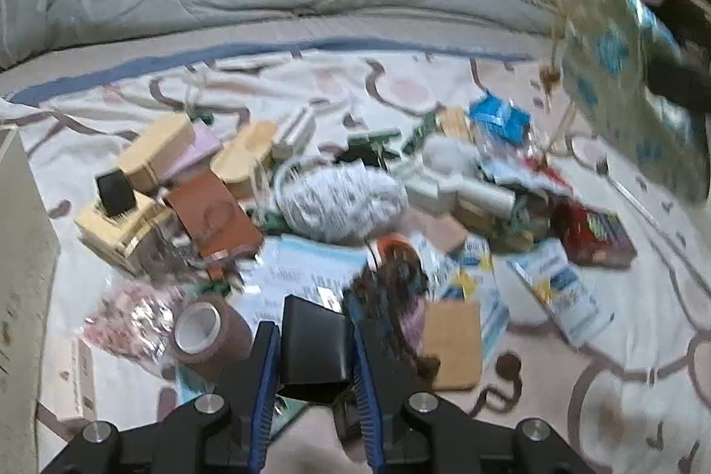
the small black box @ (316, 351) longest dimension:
1.2 in.
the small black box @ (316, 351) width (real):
0.8 in.
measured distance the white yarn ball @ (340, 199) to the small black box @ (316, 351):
5.7 in.
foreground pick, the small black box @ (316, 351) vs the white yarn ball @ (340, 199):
The small black box.
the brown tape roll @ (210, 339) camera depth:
7.1 in.
